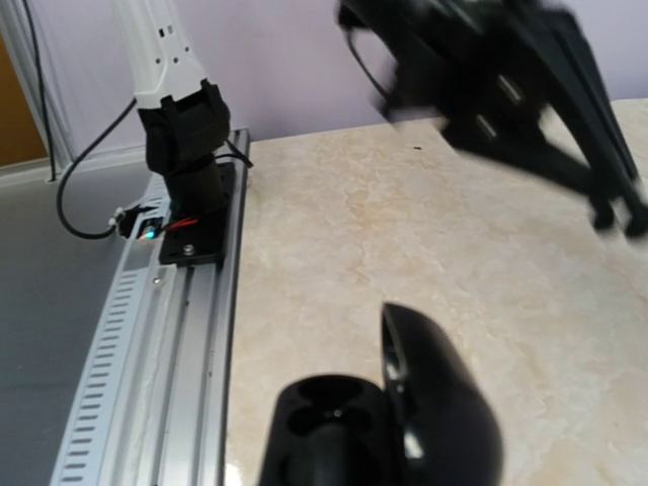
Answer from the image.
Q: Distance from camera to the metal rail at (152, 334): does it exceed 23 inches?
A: Nope.
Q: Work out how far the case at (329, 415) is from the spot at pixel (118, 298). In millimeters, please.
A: They're about 443 millimeters apart.
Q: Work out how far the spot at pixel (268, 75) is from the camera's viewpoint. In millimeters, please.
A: It's about 729 millimeters away.
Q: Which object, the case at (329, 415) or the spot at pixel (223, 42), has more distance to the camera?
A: Looks like the spot at pixel (223, 42).
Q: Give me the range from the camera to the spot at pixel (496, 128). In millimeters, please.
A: About 207 millimeters from the camera.
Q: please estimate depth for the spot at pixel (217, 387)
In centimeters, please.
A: 39.4 centimeters.
